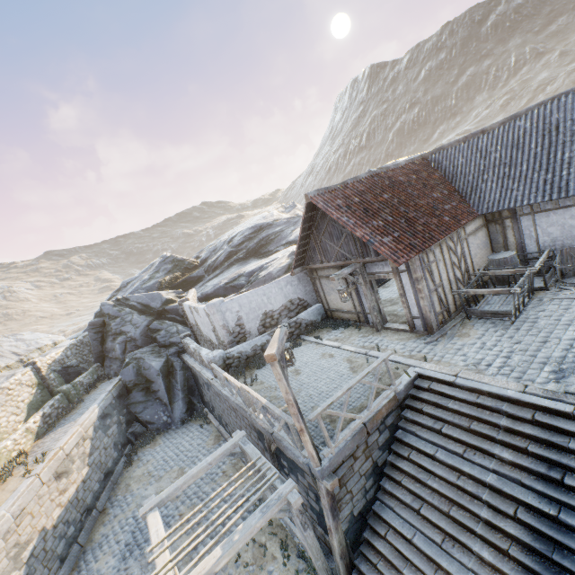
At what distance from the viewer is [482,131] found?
12.1 metres

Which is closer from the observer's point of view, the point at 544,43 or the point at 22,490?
the point at 22,490

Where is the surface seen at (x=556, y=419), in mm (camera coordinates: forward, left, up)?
(5773, -5404, -2643)

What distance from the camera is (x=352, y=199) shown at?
10.8m

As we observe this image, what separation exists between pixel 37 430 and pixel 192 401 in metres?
7.30

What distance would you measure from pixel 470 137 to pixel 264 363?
13.3 meters

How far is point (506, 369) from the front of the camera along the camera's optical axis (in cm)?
727

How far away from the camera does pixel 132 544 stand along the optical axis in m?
10.4

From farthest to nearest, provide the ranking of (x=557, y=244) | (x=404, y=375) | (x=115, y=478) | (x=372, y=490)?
(x=115, y=478) → (x=557, y=244) → (x=404, y=375) → (x=372, y=490)

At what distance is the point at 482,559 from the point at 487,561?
11 cm

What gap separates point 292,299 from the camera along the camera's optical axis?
14.3 m

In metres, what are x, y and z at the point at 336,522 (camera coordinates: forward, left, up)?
(6.79, -1.16, -5.54)

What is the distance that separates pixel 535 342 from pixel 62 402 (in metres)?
21.5

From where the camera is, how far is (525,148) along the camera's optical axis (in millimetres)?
10594

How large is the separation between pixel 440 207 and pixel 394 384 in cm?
744

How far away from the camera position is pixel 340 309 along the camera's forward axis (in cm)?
1344

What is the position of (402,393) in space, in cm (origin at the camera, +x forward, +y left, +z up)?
(801, -319, -297)

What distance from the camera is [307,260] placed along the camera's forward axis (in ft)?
44.2

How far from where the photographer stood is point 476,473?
625cm

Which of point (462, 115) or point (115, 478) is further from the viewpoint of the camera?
point (462, 115)

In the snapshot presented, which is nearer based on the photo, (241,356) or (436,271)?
(436,271)

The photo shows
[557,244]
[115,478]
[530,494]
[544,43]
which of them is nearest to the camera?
[530,494]

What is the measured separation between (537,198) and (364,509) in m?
11.2
